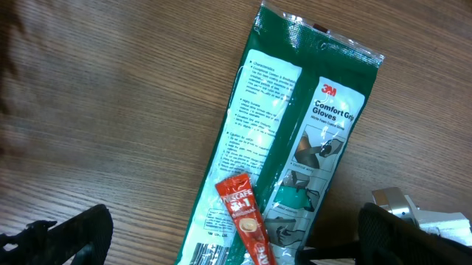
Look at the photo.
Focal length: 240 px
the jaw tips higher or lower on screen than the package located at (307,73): lower
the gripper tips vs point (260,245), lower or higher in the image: higher
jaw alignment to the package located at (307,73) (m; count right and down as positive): 0.07, -0.02
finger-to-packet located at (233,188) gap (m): 0.14
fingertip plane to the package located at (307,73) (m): 0.15
